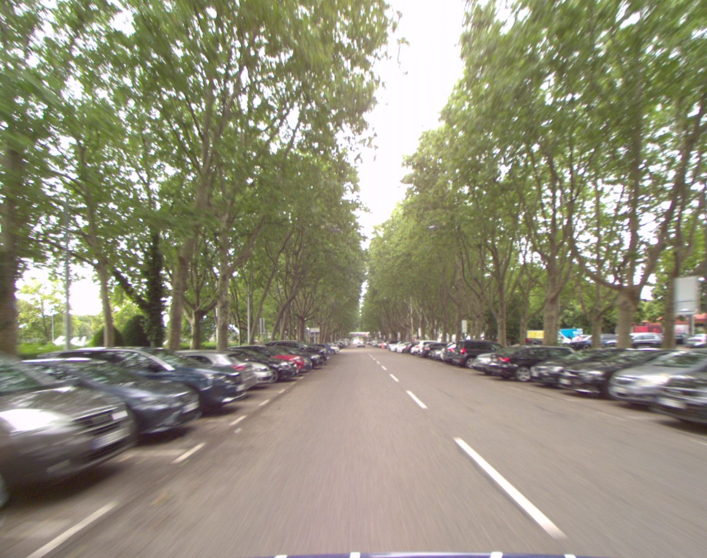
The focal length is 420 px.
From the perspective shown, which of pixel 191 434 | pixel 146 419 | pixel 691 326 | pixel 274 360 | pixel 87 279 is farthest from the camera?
pixel 691 326

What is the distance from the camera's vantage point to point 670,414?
6.84 metres

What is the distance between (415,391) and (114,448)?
9.78 metres

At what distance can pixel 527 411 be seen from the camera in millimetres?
9496

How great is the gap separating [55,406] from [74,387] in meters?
3.32

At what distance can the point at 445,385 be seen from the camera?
1486 centimetres

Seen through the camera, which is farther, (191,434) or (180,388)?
(180,388)

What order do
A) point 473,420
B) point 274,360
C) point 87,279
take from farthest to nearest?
point 87,279 → point 274,360 → point 473,420

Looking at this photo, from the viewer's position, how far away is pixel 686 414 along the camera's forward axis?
21.8 ft

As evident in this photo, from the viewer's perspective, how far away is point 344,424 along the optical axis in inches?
319

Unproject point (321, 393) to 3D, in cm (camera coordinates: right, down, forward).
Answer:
(-102, 375, 1324)

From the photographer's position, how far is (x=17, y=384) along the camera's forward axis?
5.25 meters

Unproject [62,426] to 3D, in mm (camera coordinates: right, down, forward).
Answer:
(-3085, 1573, 4276)

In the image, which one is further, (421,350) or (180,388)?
(421,350)

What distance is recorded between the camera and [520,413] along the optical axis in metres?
9.18

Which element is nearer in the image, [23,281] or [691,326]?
[23,281]

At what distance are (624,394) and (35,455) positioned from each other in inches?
415

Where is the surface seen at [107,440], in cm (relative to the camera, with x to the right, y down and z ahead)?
(-291, 191, 474)

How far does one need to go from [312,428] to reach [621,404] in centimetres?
690

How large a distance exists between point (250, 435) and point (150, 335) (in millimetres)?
28432

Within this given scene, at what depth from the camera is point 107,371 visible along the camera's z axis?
772 cm

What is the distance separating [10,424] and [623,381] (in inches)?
436

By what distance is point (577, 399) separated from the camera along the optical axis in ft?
37.9
